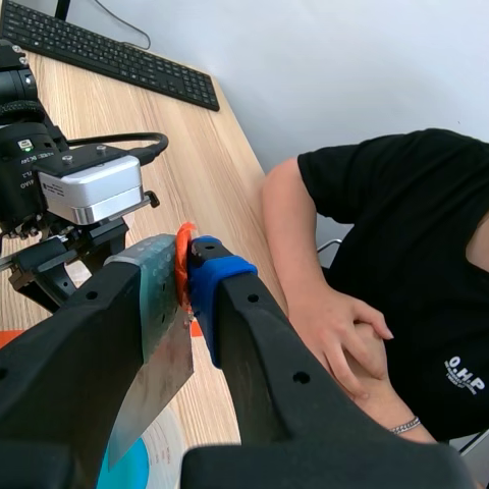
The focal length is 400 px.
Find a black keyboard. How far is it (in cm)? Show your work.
Position in the image: (40, 33)
Endpoints: (1, 18), (217, 100)
Span in the image = √((217 − 1)² + (100 − 18)²) = 231 px
Real span ≈ 41.2 cm
Distance = focal length × real span / span in the image = 400 × 41.2 / 231 = 71.3 cm
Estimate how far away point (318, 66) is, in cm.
85.0
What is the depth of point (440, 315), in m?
0.535
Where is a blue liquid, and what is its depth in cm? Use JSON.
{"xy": [128, 474], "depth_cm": 31.6}
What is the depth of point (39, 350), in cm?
6.8
